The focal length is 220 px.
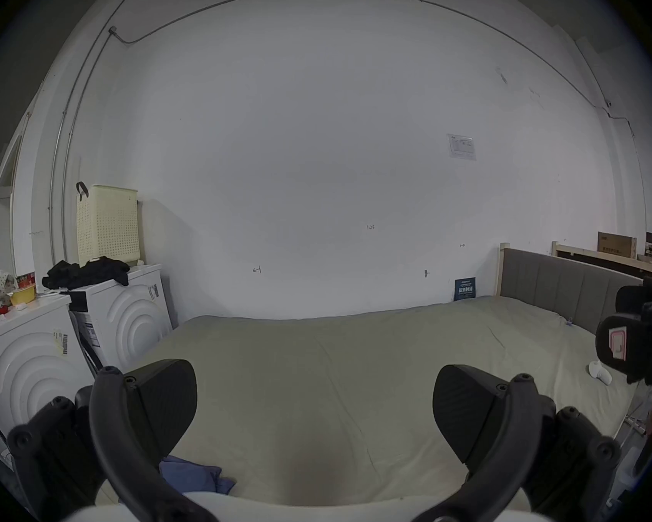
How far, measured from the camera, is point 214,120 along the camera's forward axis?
104.4 centimetres

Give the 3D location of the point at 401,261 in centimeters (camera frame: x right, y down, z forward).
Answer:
(43.1, 0.1, 120.1)

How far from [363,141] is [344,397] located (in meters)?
1.211

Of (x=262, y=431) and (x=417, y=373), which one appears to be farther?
(x=417, y=373)

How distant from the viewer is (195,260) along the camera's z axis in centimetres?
116.2

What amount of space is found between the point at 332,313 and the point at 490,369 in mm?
866

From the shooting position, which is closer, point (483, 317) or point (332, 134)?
point (483, 317)

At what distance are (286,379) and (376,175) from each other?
1.074m

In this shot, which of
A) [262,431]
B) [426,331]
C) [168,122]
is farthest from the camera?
[168,122]

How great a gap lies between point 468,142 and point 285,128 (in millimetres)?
1171

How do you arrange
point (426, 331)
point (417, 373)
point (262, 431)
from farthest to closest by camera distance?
1. point (426, 331)
2. point (417, 373)
3. point (262, 431)

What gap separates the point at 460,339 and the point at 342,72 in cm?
158.7

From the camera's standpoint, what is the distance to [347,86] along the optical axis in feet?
3.426

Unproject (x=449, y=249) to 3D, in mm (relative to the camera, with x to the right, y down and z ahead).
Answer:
(756, -71, 1203)

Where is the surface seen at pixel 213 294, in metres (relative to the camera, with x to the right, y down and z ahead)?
(-0.676, 0.203, 1.194)

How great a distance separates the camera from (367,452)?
0.350 meters

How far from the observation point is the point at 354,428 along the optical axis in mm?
426

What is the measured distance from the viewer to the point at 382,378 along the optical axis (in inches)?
23.90

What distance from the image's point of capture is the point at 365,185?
1139 mm

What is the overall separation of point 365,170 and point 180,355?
50.18 inches

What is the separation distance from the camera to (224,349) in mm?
797

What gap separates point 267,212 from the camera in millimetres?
1142

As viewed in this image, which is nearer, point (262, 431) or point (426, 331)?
point (262, 431)
